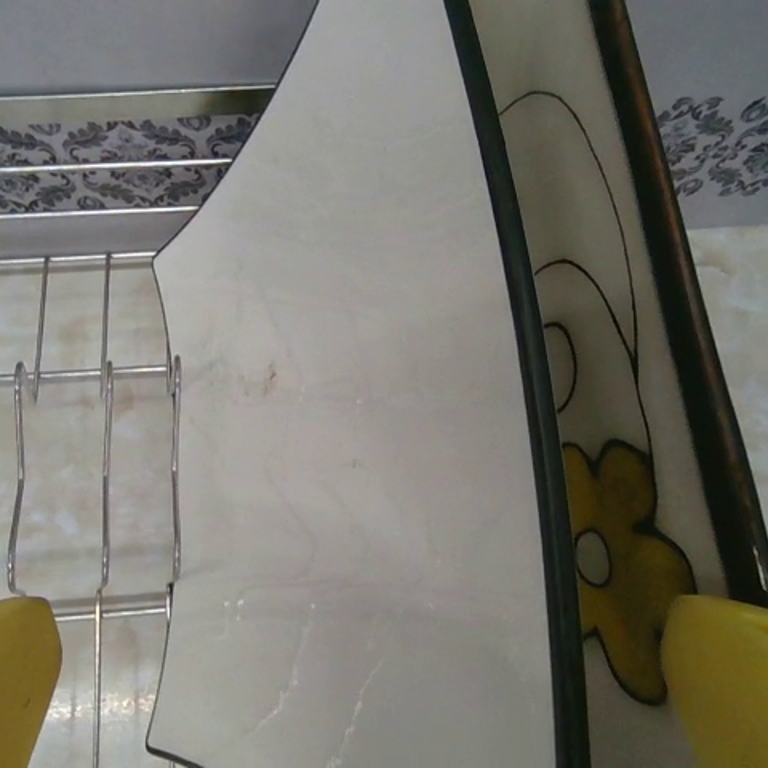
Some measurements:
Does reaching the flower-printed plate @ column 613, row 528 mean moving the hand left or right?
Right
How far in the gripper's pointing direction does the flower-printed plate @ column 613, row 528 lie beyond the fingertips?
About 2.7 cm
